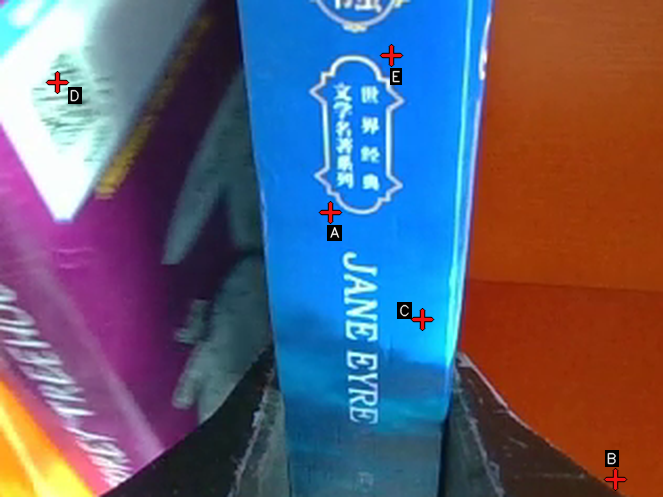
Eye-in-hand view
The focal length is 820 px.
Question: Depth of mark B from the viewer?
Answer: ~285 millimeters

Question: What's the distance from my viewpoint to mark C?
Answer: ~106 millimeters

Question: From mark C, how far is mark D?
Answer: ~54 millimeters

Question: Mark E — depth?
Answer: ~83 millimeters

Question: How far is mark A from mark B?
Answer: ~231 millimeters

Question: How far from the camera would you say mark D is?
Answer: ~103 millimeters

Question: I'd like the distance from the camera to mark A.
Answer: ~97 millimeters

